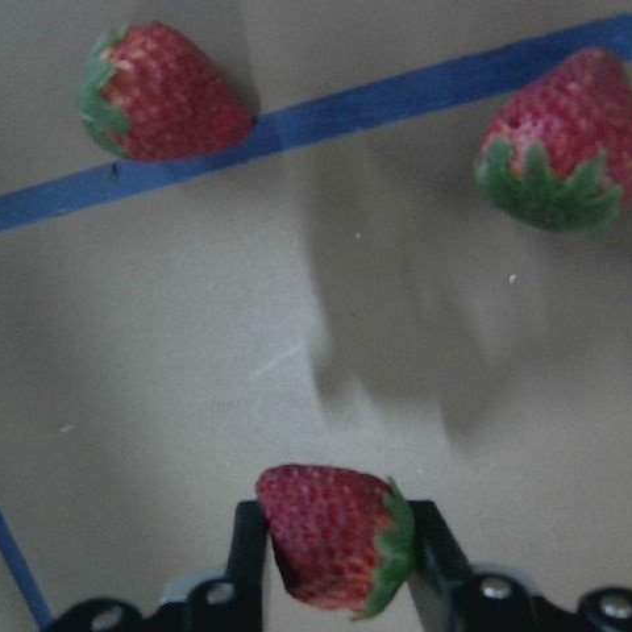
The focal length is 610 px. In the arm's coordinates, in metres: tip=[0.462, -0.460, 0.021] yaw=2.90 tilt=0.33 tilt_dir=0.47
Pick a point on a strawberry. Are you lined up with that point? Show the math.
Strawberry: pixel (329, 531)
Where the gripper would land: (337, 538)
Error right in the image ≈ 0.003 m
Error up in the image ≈ 0.022 m
Image right, in the arm's axes = (cos(yaw), sin(yaw)) = (cos(2.90), sin(2.90)) = (-0.971, 0.239)
Image up, in the arm's axes = (-sin(yaw), cos(yaw)) = (-0.239, -0.971)
Move = error right × image right + error up × image up = 0.003 × (-0.971, 0.239) + 0.022 × (-0.239, -0.971) = (-0.008, -0.021) m
Goal = tip + move = (0.462, -0.460) + (-0.008, -0.021) = (0.454, -0.481) m
Distance to move = √((-0.008)² + (-0.021)²) = 0.022 m
Lined up (within 0.02 m)? 0.022 ≥ 0.02, so no
